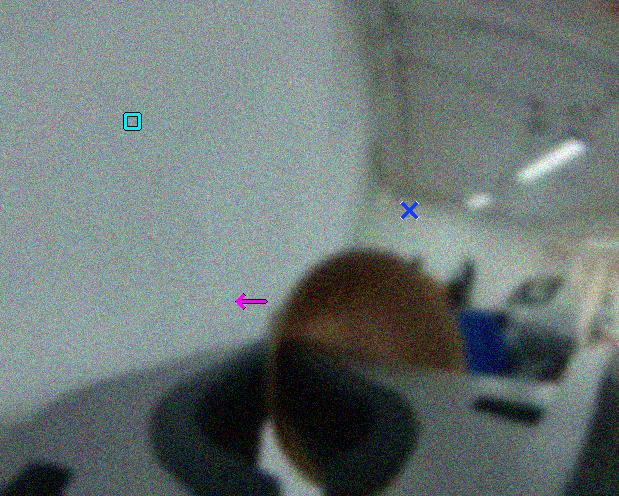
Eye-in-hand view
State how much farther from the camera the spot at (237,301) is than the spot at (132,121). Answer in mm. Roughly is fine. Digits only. 461
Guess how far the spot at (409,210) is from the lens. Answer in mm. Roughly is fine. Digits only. 5481
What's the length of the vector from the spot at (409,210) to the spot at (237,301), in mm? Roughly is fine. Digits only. 5667
